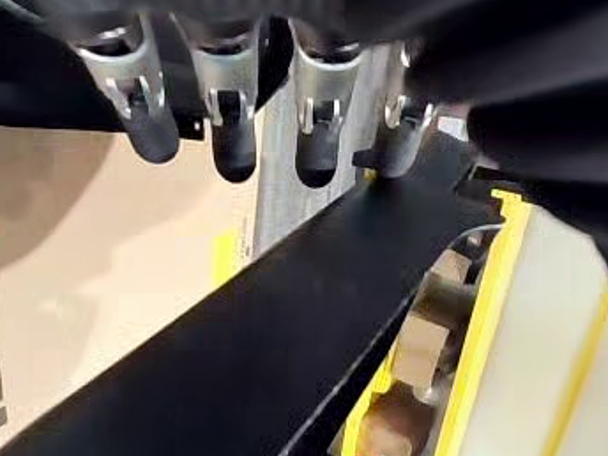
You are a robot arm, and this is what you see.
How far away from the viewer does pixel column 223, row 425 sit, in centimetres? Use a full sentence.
From the lens, pixel column 223, row 425 is about 10.4 centimetres away.

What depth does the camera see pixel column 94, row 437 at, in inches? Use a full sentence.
In camera coordinates, pixel column 94, row 437 has a depth of 3.8 inches.

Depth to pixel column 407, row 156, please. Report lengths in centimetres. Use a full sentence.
The camera sees pixel column 407, row 156 at a depth of 16.7 centimetres.

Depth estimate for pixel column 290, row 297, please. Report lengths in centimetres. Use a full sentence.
In camera coordinates, pixel column 290, row 297 has a depth of 13.2 centimetres.

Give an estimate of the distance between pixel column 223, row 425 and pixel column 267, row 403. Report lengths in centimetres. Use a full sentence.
The straight-line distance between pixel column 223, row 425 and pixel column 267, row 403 is 1.0 centimetres.

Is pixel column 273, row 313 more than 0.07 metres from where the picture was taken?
yes

